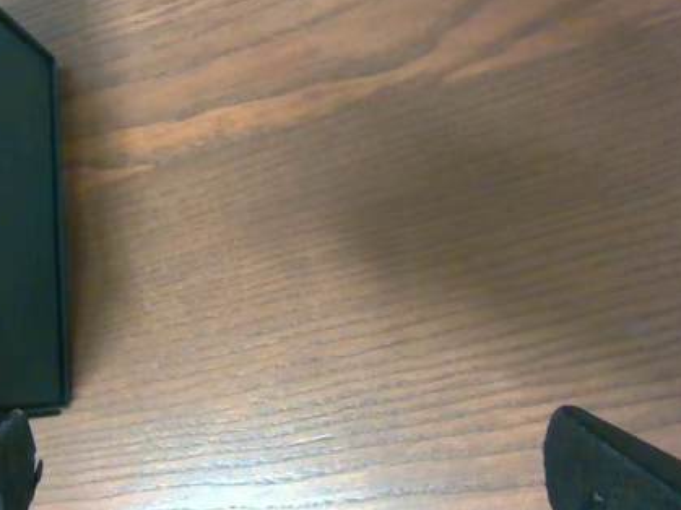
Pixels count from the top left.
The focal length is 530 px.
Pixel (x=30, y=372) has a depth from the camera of 0.20 metres.
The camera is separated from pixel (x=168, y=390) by 0.22 metres.
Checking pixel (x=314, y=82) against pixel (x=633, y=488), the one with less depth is pixel (x=633, y=488).
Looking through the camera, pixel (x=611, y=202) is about 0.21 metres away.
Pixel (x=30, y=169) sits 0.23 metres from the camera.
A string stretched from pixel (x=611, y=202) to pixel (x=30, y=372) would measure 0.24 metres.
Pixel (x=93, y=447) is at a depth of 0.22 metres.
